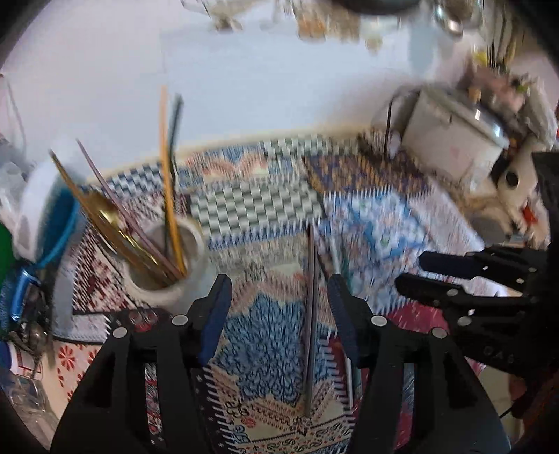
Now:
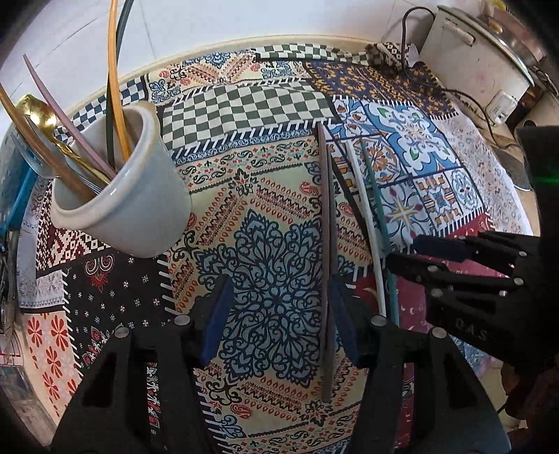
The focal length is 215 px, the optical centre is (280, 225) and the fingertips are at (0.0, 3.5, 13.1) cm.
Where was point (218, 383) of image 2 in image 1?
[234, 402]
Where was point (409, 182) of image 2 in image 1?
[376, 267]
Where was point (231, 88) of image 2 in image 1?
[245, 186]
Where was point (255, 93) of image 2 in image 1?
[263, 193]
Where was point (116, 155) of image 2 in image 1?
[169, 251]
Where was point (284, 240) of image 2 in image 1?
[281, 312]
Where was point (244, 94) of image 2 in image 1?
[254, 194]
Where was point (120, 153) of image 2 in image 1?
[173, 252]
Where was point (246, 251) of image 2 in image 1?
[256, 318]
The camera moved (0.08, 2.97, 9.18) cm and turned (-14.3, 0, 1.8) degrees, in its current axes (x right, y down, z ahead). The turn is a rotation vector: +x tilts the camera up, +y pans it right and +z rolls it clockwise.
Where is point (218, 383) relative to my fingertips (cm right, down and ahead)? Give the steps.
Match in image 1: (234, 402)
Lens distortion: too large to triangulate
Depth ≈ 12.4 cm
Right of the camera ≈ -4.6 cm
Down from the camera ≈ 11.9 cm
Offset = (right, down, depth) − fingertips = (-4.6, 11.9, 12.4) − (0.0, 3.5, 13.1) = (-4.6, 8.4, -0.7) cm
If I closed now, would that point be between the fingertips? no
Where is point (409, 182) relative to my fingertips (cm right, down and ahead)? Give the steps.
Match in image 1: (376, 267)
Lens distortion: too large to triangulate
Depth ≈ 19.8 cm
Right of the camera ≈ 13.9 cm
Down from the camera ≈ -4.5 cm
Offset = (right, down, depth) − fingertips = (13.9, -4.5, 19.8) − (0.0, 3.5, 13.1) = (13.9, -8.0, 6.7) cm
If I closed now, would that point be between the fingertips? no
